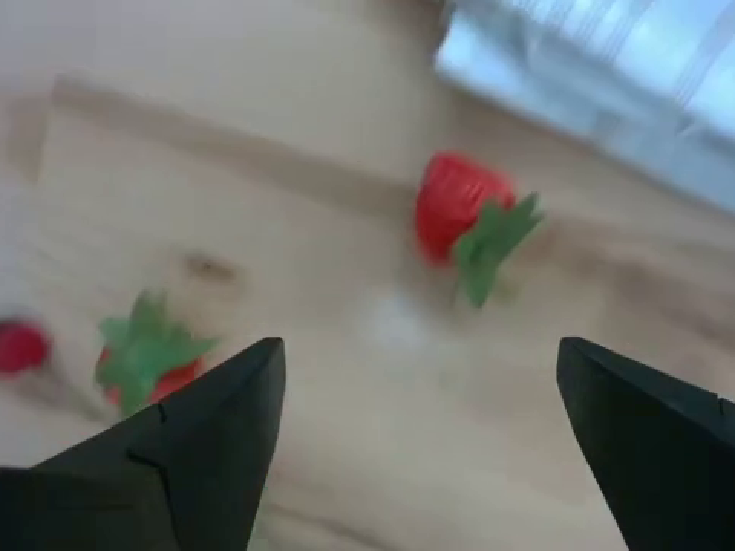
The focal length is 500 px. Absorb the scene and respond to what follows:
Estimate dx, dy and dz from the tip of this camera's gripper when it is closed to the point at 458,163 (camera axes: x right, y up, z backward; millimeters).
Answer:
(12, 52, -37)

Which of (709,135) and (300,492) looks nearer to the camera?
(709,135)

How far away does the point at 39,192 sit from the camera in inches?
7.07

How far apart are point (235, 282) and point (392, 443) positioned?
0.08 m

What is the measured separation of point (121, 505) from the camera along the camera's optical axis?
49mm

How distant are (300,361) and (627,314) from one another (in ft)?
0.37

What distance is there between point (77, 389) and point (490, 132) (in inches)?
7.01

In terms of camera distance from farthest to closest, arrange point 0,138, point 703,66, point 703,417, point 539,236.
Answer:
point 0,138 → point 539,236 → point 703,66 → point 703,417

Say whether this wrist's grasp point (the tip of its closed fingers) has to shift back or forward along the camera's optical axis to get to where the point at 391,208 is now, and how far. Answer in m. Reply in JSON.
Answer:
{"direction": "forward", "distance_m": 0.054}

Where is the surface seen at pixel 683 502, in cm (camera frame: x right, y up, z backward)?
(4.5, -3.2, -6.8)

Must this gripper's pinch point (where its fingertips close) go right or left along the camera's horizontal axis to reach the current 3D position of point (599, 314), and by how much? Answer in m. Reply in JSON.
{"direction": "right", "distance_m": 0.062}

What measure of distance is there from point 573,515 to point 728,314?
87 millimetres

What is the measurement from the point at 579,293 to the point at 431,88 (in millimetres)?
82

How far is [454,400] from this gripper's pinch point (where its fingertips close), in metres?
0.07

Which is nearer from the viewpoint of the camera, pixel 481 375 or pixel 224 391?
pixel 224 391

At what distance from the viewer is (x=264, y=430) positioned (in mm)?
90

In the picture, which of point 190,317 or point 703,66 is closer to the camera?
point 703,66

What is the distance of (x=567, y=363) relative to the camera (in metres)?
0.10

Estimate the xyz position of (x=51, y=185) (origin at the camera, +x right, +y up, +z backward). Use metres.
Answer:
(-0.112, 0.032, -0.178)

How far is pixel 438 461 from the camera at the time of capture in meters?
0.18

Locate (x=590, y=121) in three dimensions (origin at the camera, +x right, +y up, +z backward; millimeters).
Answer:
(64, 44, -139)

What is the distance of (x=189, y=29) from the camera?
16.2 cm

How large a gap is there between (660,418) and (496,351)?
0.09m

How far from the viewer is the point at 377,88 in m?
0.16

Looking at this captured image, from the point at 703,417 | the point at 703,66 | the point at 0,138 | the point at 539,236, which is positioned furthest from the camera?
the point at 0,138

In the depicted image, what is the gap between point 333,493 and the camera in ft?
0.61

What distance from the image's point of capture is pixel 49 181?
0.584ft
